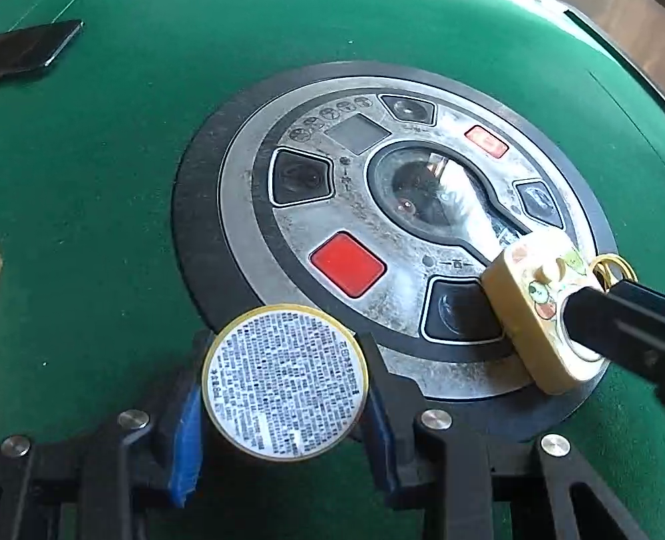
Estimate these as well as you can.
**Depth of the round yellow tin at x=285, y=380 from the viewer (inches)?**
3.7 inches.

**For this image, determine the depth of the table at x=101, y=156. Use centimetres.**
Depth: 16.5 centimetres.

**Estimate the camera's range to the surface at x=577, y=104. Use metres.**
The depth is 0.277 metres.

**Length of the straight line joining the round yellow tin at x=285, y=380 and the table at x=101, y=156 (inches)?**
Around 5.7 inches, point to point.

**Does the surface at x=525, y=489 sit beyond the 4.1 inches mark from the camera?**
No

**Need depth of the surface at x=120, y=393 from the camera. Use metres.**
It's about 0.114 metres away.

